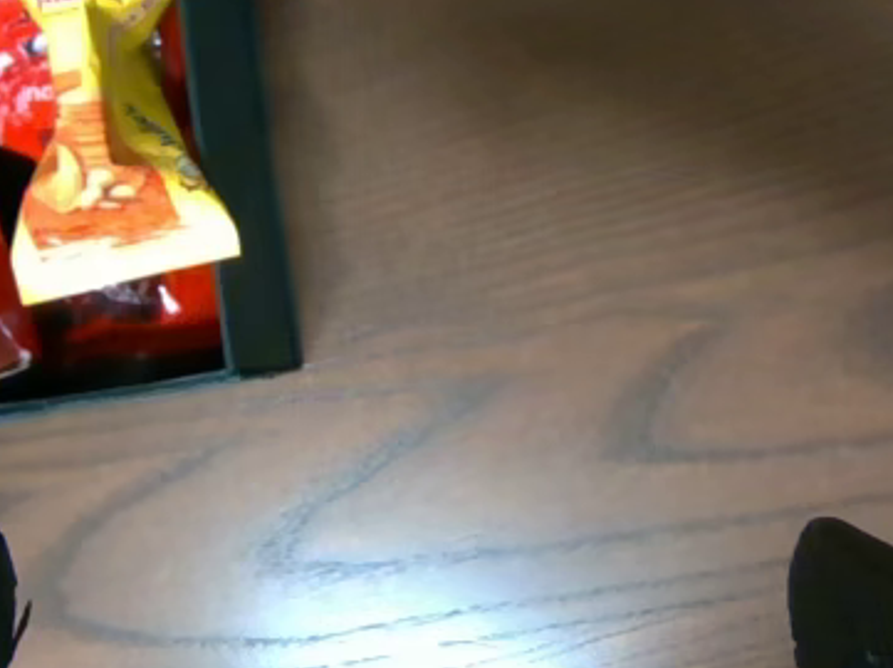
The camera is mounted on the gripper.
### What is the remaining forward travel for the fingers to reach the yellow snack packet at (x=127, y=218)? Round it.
It's 13 centimetres.

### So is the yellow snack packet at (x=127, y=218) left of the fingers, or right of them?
Left, judging by the image.

